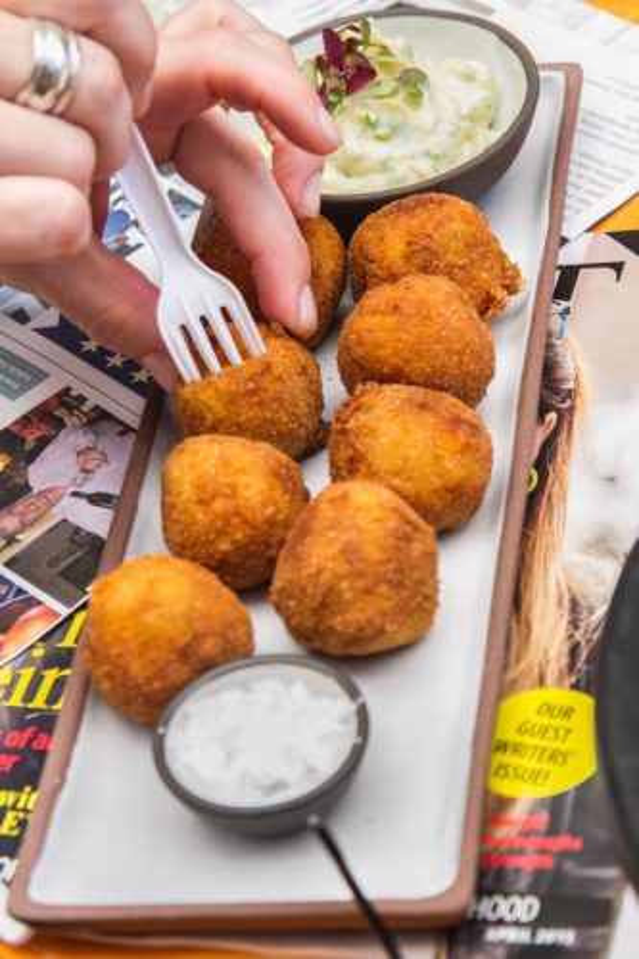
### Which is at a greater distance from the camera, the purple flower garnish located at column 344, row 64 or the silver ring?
purple flower garnish

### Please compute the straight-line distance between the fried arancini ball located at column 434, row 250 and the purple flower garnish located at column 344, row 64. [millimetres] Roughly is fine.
102

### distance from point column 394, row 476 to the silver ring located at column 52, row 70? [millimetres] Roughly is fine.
131

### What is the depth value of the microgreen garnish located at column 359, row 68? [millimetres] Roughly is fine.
614

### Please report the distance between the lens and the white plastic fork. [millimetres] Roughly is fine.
519

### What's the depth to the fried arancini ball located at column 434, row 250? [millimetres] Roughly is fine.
544

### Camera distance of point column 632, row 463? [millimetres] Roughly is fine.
525

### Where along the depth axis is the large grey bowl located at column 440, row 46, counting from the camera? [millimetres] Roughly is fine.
641

